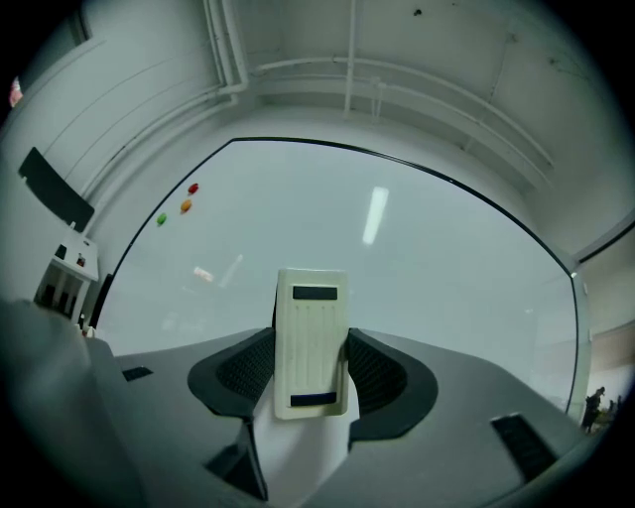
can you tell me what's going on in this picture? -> a gripper with black fingers is holding a pale rectangular object with two dark strips in front of a large surface on a wall, seen through a fisheye lens.
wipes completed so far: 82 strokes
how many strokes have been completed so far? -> 82 strokes
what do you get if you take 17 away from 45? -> taking 17 away from 45 leaves 28.
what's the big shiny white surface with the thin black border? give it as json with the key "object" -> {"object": "whiteboard"}
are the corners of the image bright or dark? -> dark, from the fisheye lens
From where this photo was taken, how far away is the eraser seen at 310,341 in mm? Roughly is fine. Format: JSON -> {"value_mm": 97}
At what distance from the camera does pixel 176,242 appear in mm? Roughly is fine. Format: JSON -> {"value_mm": 212}
